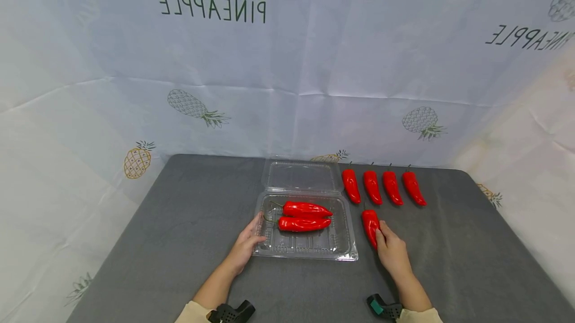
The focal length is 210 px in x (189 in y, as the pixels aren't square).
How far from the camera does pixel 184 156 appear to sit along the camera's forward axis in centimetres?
68.1

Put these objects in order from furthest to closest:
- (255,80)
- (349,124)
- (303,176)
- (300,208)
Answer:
(303,176) → (349,124) → (300,208) → (255,80)

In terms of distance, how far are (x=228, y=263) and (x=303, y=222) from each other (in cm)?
19.0

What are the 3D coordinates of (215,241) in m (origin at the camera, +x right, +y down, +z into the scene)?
(-0.171, 0.212, 0.490)

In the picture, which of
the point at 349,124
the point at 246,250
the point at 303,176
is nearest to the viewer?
the point at 246,250

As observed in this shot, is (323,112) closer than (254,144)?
Yes

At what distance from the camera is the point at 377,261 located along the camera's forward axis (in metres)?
0.479

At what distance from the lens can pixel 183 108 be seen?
0.536 metres

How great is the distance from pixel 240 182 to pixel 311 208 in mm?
237

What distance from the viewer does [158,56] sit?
42.3 cm

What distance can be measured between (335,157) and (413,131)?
0.777 feet

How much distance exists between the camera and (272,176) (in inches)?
24.62

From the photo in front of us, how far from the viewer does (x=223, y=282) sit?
0.387 m

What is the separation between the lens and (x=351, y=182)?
604 millimetres

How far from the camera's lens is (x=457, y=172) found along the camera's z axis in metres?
0.711

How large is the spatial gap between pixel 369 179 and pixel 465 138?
311 mm

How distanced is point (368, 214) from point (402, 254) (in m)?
0.128

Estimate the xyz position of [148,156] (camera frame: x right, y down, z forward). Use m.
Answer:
(-0.439, -0.017, 0.650)

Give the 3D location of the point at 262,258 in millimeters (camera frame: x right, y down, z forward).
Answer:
(-56, 243, 466)

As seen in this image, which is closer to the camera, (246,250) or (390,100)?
(246,250)

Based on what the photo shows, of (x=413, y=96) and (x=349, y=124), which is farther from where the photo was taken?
(x=349, y=124)

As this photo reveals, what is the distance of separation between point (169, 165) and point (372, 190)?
24.47 inches

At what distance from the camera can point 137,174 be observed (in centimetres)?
64.7
